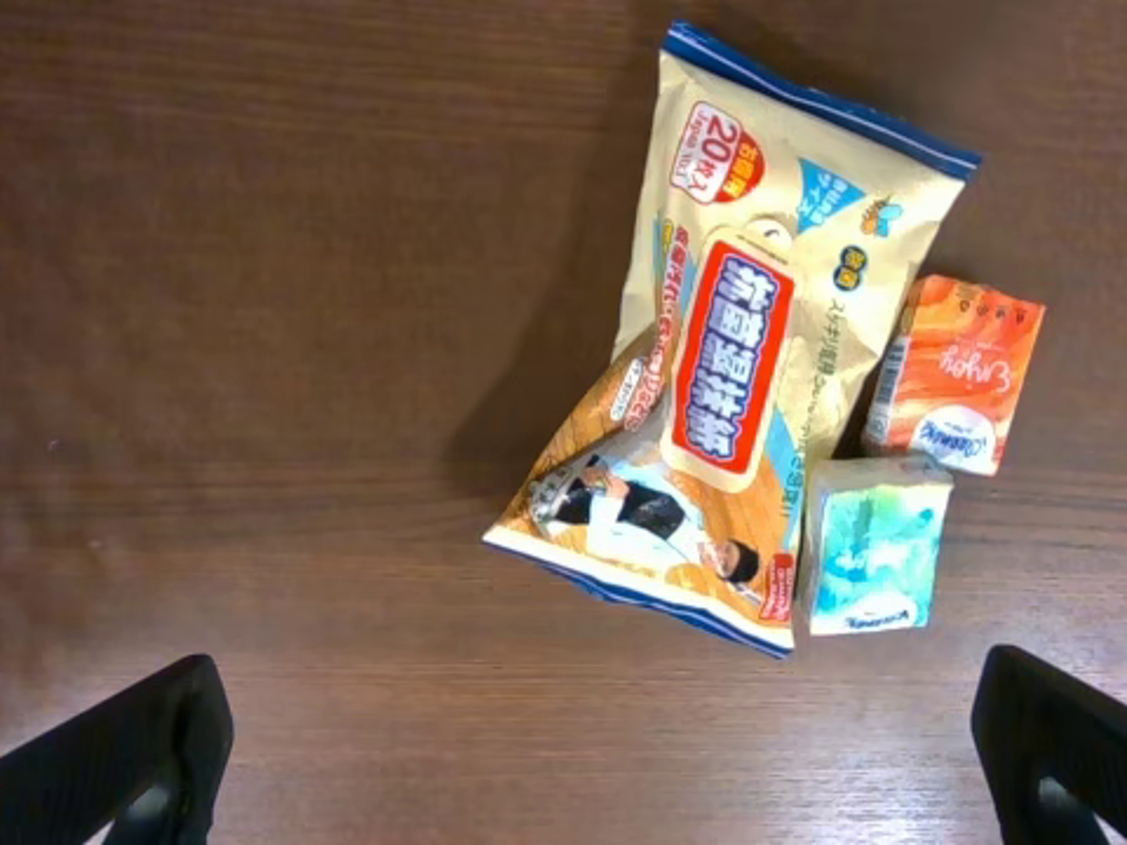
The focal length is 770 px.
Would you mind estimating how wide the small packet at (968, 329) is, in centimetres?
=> 5.6 centimeters
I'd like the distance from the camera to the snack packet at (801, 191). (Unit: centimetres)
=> 30.0 centimeters
